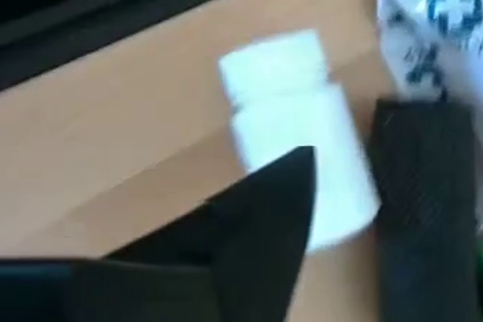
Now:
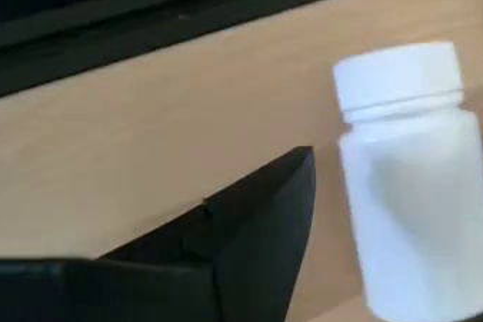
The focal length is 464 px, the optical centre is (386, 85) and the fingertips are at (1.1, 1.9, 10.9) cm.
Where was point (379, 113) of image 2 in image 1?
[259, 95]
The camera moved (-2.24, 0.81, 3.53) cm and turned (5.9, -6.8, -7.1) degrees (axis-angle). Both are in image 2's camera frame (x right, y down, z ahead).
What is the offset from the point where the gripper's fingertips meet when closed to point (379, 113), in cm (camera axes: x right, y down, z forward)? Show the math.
Match in image 1: (259, 95)
Lens distortion: small
With the camera's turn undone = (259, 95) rotated by (-5.9, 6.8, 7.1) degrees = (313, 130)
Shift in x = 313 − 379 = -66 px
Pixels from centre = 313 − 386 = -73 px
Depth = (focal length × move right − pixels from centre × move ahead) / shift = (464 × (-2.24) − (-73) × 3.53) / (-66) = (-1039.36 − (-257.69)) / (-66) = -781.67 / (-66) = 11.8 cm
Right of the camera = (x − centre x) × depth / focal length = (379 − 386) × 11.8 / 464 = -0.2 cm
Down from the camera = (y − centre y) × depth / focal length = (113 − 85) × 11.8 / 464 = 0.7 cm
Offset = (right, down, depth) − fingertips = (-0.2, 0.7, 11.8) − (1.1, 1.9, 10.9) = (-1.3, -1.2, 0.9) cm
If I closed now, would that point be between the fingertips? maybe
